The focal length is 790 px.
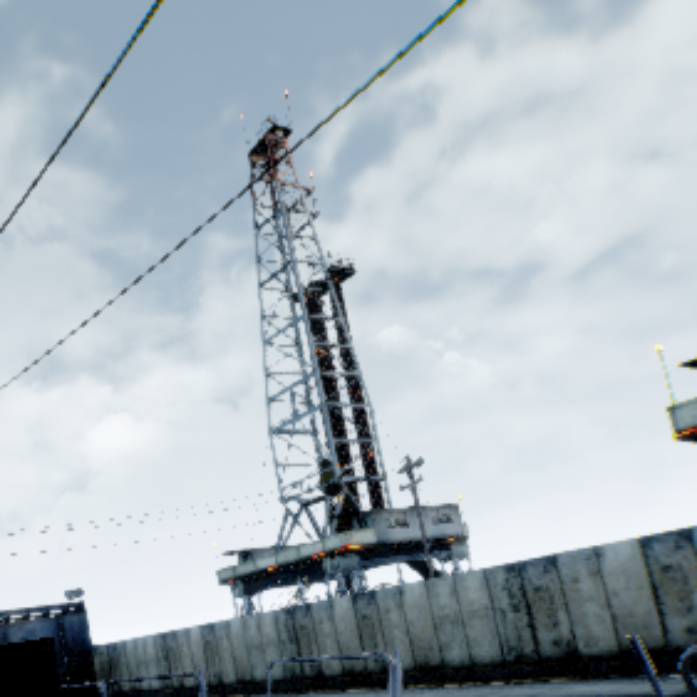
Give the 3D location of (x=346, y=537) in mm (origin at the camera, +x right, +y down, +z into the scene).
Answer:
(-244, 10229, 41183)

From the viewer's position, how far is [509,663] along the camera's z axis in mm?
23213

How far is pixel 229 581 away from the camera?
160 ft

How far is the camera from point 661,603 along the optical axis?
2039 centimetres

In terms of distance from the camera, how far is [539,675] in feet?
73.4

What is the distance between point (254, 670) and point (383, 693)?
357 inches

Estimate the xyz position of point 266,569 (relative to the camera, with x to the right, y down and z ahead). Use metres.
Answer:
(-4.96, 13.52, 45.92)

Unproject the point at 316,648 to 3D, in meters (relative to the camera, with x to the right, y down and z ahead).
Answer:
(-1.25, 11.82, 29.41)

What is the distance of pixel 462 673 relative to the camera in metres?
24.3

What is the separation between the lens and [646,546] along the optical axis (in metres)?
20.9

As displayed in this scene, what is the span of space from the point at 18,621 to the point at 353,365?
87.2ft

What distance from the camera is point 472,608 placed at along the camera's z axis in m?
24.4

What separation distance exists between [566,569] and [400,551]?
1013 inches

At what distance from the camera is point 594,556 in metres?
21.8

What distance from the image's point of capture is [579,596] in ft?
72.0
